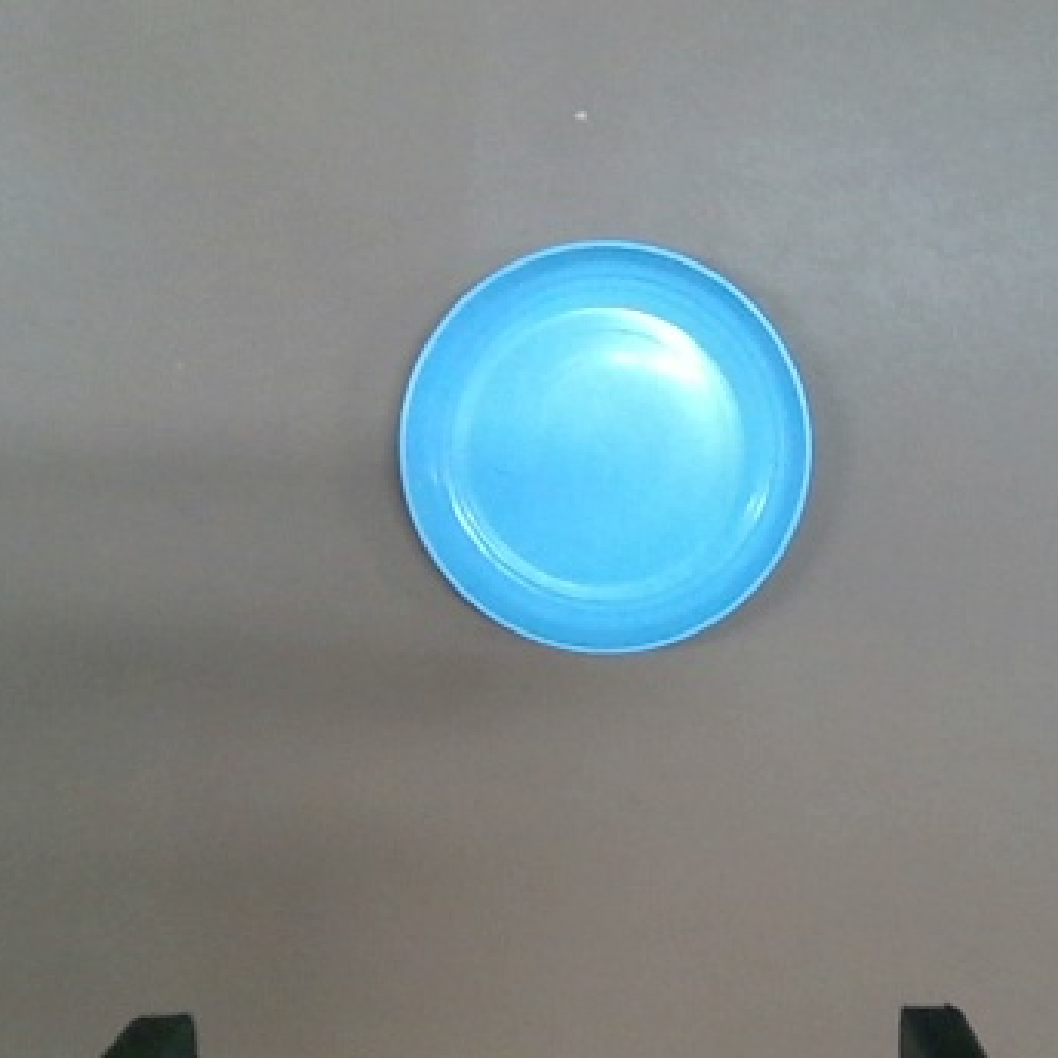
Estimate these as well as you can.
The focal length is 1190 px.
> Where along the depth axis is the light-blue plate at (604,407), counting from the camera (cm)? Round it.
58 centimeters
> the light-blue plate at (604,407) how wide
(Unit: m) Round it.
0.19 meters
